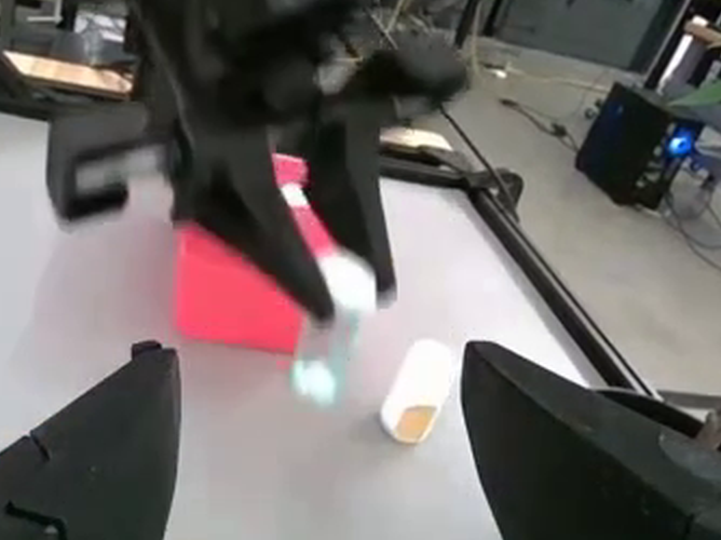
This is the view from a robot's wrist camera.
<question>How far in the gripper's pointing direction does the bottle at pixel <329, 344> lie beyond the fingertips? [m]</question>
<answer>about 0.167 m</answer>
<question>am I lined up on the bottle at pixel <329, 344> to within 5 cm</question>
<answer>no</answer>
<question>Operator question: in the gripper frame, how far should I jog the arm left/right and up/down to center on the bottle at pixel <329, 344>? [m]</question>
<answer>right: 0.012 m / down: 0.079 m</answer>
